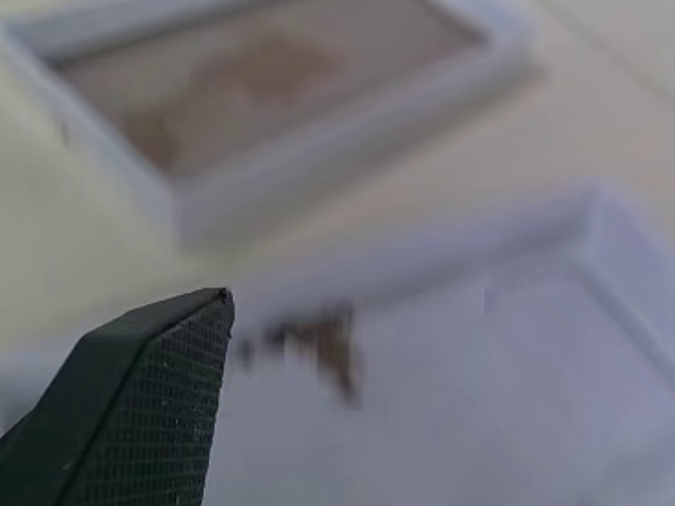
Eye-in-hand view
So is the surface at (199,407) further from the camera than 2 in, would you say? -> Yep.
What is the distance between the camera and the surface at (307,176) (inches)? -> I'd estimate 10.0 in.
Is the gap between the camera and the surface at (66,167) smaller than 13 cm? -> Nope.
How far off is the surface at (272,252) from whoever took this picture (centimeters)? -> 23.1 cm, roughly.
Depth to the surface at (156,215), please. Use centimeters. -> Close to 23.3 cm.
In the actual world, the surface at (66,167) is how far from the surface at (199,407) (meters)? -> ~0.174 m
